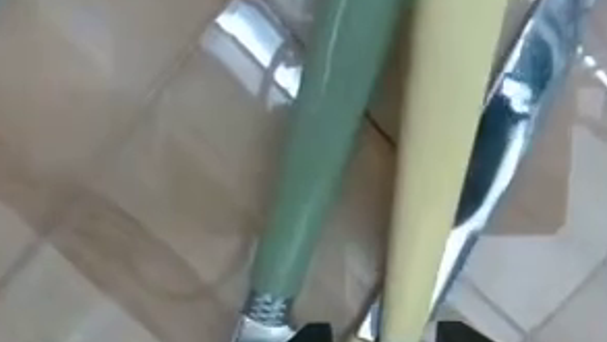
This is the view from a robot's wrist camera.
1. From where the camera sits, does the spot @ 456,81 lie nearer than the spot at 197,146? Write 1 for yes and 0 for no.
1
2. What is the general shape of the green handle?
Long and tapered
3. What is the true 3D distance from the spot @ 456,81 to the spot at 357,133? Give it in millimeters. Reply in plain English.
35 mm
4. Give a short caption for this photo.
Colourful-handled utensils seen up close
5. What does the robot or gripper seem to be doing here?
Handling cutlery
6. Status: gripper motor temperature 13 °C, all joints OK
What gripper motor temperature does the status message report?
13 °C
